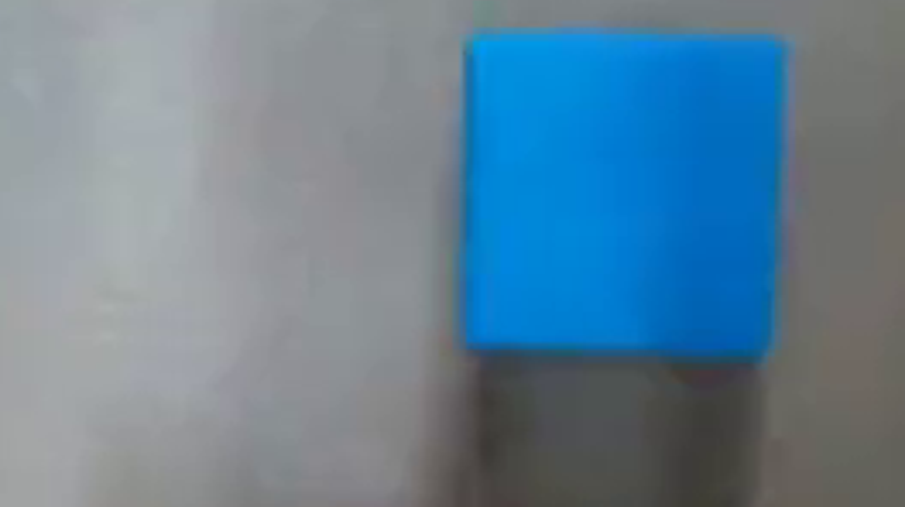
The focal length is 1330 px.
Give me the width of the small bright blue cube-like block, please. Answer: 3.4 cm.
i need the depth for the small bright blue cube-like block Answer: 14.3 cm.
